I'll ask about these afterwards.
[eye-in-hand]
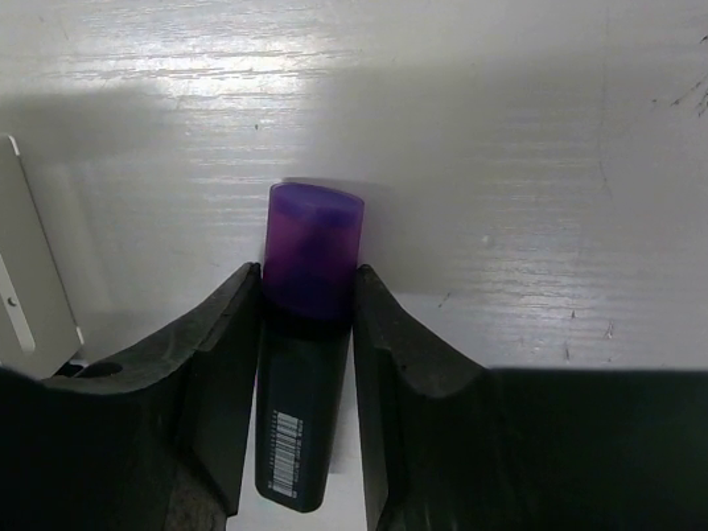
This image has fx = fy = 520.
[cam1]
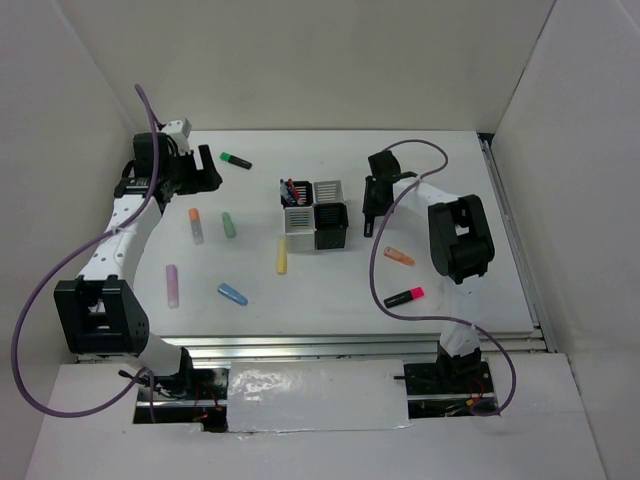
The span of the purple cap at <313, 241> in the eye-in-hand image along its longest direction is 4 cm.
